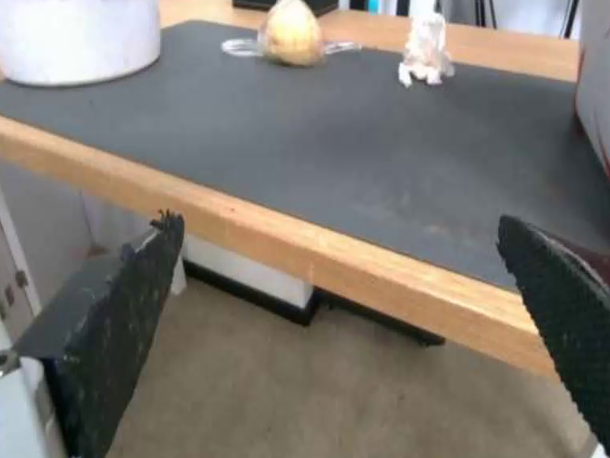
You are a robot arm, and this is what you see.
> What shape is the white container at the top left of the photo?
It looks round, like a cylinder with a rounded bottom edge.
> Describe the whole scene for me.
A wooden table with a dark grey mat on top is seen between two black gripper fingers. A white round container, a pale yellowish-brown rounded object with clear plastic beside it, and a crumpled white item sit on the mat. Below the table there is a plain brownish floor.
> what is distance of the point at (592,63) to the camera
0.289 meters
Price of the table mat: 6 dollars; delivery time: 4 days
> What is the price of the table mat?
The table mat costs 6 dollars.
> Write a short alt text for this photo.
A robot gripper's view of a wooden-edged table with a dark mat and a few objects on it.
